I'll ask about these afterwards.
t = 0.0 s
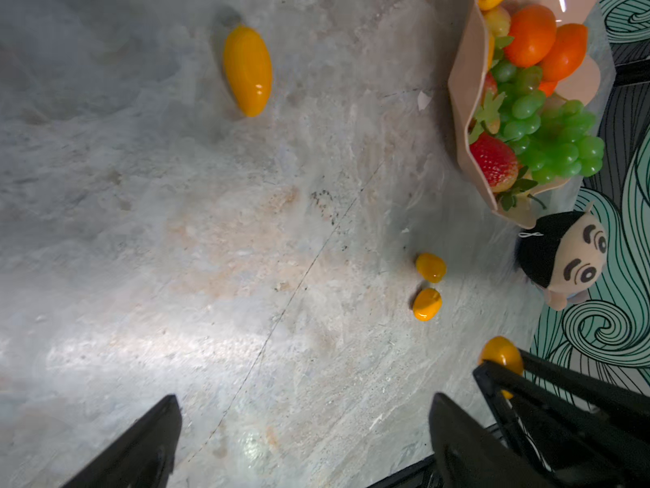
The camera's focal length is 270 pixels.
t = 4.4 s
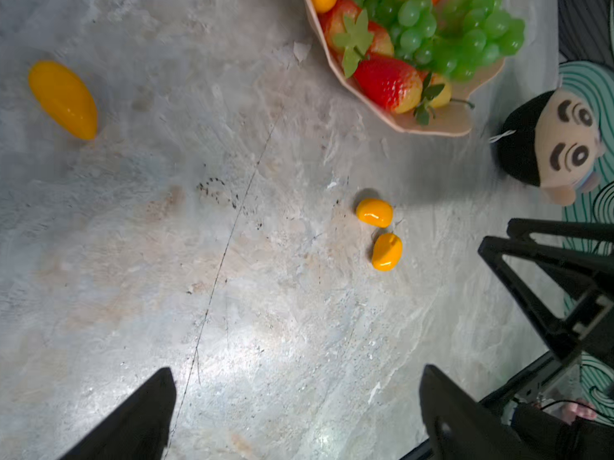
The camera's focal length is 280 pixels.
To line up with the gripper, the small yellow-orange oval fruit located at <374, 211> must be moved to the left in this image.
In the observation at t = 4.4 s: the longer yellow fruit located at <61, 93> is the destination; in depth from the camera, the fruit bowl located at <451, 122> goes closer
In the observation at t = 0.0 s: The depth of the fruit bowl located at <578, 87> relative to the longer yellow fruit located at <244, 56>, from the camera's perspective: farther.
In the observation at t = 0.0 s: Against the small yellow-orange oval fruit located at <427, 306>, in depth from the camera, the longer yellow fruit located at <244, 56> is closer.
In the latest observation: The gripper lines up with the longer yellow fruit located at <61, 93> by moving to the left.
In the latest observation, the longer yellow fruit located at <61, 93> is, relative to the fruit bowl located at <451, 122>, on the left.
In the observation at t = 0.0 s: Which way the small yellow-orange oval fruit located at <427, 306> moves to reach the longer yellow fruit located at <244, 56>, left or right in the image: left.
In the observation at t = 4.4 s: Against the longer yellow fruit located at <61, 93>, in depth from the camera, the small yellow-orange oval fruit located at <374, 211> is farther.
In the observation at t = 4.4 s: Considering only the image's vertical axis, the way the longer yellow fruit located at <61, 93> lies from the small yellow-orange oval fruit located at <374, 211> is up.
